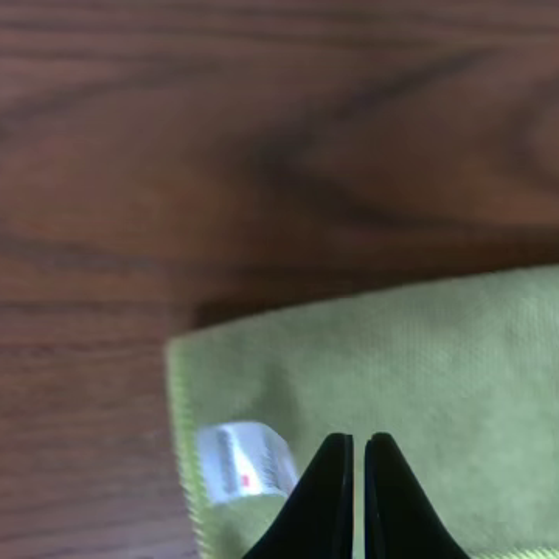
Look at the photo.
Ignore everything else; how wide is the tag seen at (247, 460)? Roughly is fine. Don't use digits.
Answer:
three centimetres
